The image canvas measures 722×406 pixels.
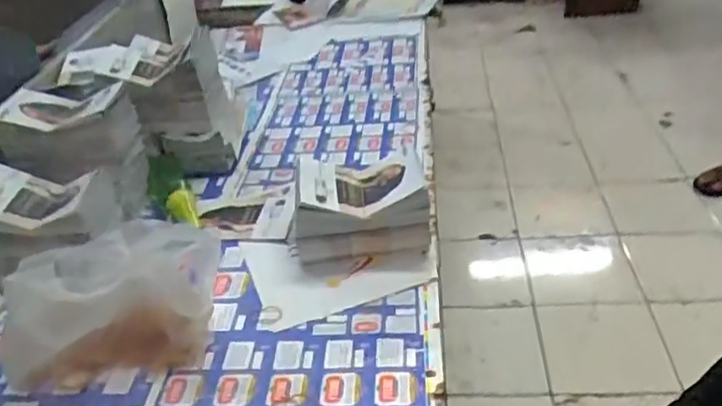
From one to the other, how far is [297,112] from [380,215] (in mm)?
532

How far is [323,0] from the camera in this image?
179.6 centimetres

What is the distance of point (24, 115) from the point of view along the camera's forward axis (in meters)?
0.95

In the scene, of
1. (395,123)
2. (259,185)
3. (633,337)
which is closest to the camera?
(259,185)

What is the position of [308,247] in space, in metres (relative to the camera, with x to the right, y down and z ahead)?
(-0.069, 0.058, 0.833)

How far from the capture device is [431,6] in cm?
171.5

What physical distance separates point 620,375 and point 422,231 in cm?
94.4

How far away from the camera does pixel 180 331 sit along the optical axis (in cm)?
70.7

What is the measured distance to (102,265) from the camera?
57.3cm

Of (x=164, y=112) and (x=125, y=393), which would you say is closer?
(x=125, y=393)

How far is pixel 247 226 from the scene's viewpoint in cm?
95.2

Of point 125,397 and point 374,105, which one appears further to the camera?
point 374,105

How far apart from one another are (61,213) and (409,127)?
0.62 metres

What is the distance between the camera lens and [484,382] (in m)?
1.56

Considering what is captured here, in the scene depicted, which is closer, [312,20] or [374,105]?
[374,105]

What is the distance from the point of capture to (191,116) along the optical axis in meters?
1.00

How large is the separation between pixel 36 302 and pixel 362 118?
76.8 centimetres

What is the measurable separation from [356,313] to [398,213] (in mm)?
142

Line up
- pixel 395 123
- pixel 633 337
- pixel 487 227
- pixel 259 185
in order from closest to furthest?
pixel 259 185 < pixel 395 123 < pixel 633 337 < pixel 487 227

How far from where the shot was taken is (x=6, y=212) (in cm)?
86.3

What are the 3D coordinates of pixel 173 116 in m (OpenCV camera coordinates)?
(-0.288, -0.133, 0.974)

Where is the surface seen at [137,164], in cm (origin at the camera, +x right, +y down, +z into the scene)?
(-34.9, -6.0, 99.1)

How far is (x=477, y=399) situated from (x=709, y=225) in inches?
39.90
